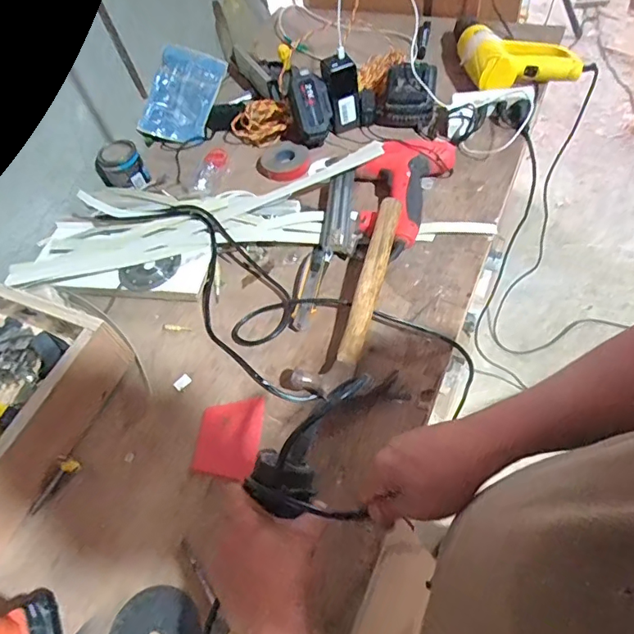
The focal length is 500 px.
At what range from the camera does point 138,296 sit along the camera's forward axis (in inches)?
31.38

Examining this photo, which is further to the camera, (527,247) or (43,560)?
(527,247)

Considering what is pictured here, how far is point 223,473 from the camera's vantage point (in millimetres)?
608

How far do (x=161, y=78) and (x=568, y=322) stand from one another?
136.3 cm

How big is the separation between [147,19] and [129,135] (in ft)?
0.81

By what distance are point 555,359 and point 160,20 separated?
1352mm

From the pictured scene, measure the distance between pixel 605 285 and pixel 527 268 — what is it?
26.1cm

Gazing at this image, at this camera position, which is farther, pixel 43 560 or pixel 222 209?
pixel 222 209

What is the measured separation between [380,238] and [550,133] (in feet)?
5.50

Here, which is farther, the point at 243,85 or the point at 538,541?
the point at 243,85

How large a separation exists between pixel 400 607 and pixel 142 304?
0.68 m

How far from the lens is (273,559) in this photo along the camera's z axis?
1.308ft

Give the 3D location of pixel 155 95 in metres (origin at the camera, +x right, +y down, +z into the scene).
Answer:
(-0.334, -0.457, 1.036)

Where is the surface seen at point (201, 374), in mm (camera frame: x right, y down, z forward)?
(-164, 82, 717)

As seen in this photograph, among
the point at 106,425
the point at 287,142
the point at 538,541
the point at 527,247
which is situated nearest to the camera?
the point at 538,541

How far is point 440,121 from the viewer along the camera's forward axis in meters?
0.93

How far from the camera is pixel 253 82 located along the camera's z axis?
1.09 metres

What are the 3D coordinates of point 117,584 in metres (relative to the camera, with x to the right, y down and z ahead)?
(-0.224, 0.301, 0.570)

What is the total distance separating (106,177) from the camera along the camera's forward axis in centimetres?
95.2

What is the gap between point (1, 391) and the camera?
28.24 inches

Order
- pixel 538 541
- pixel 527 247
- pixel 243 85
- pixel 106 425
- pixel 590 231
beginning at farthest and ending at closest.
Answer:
pixel 590 231, pixel 527 247, pixel 243 85, pixel 106 425, pixel 538 541

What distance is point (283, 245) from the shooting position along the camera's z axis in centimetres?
81.7

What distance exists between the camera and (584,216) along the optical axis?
1.84 m
